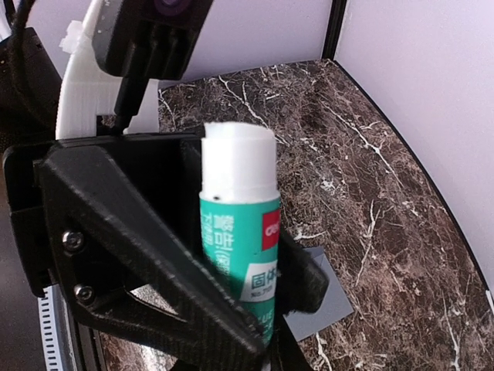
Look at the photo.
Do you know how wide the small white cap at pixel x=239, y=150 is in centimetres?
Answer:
approximately 2 centimeters
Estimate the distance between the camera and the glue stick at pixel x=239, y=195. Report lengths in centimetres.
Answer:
approximately 6 centimeters
